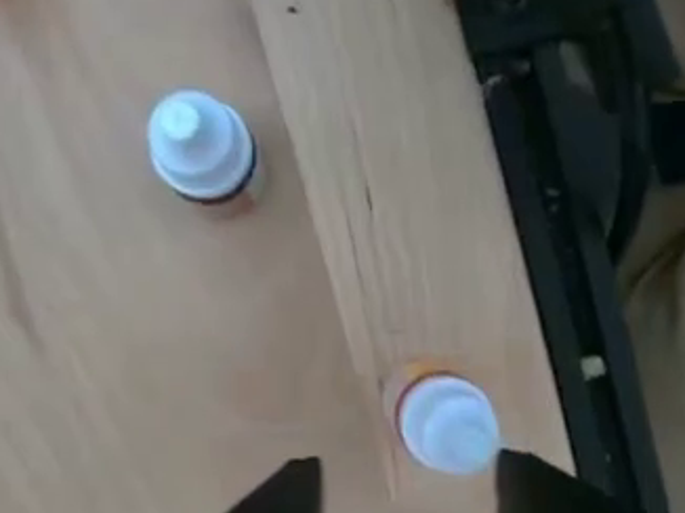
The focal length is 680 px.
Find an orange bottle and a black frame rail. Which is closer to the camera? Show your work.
Orange bottle: at (448, 421), depth ≈ 11.8 cm
Black frame rail: at (572, 301), depth ≈ 16.2 cm
Depths: 11.8 < 16.2
Answer: orange bottle
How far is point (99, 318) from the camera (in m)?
0.154
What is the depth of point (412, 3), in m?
0.151
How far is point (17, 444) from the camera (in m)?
0.155
